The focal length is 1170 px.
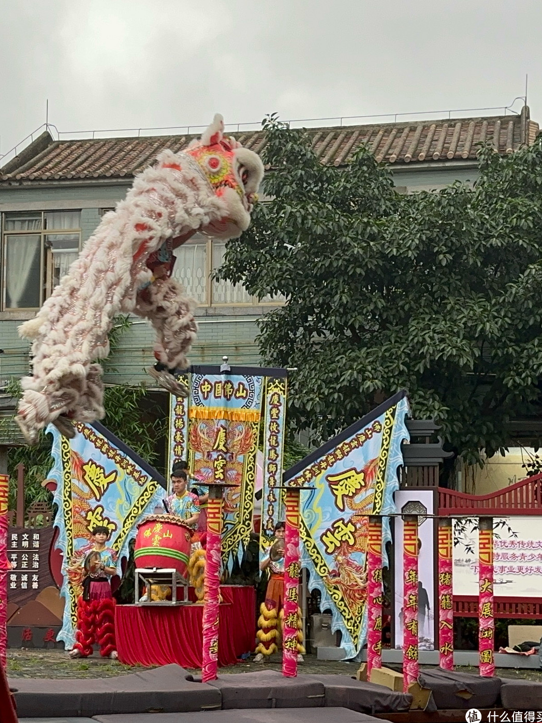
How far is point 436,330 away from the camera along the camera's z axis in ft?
46.0

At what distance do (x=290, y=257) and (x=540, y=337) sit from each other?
129 inches

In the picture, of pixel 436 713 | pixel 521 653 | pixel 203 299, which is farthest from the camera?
pixel 203 299

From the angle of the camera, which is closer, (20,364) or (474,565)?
(474,565)

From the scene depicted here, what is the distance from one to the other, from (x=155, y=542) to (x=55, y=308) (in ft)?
20.8

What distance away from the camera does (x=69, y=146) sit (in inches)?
805

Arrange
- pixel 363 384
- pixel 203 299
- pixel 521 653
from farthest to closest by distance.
1. pixel 203 299
2. pixel 363 384
3. pixel 521 653

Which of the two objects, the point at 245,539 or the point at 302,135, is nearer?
the point at 245,539

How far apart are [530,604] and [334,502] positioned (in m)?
2.22

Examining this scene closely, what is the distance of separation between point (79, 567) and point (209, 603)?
13.8 ft

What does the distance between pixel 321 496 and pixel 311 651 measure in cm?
180

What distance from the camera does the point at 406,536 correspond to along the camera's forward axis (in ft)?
29.0

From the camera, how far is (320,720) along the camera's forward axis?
7.47m

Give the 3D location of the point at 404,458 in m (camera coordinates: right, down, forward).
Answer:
(1.40, 1.01, 12.24)

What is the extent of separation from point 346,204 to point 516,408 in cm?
346

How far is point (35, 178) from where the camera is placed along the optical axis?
18313 mm

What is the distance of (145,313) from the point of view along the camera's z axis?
518cm

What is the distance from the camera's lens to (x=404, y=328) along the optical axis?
14495 mm

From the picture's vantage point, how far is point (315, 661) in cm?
1206

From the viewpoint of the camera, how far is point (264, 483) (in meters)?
12.2

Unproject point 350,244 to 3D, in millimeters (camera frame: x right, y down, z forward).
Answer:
(972, -1432, 14267)

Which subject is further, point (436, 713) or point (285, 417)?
point (285, 417)

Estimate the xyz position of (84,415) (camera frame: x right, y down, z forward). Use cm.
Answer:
(-76, 22, 478)
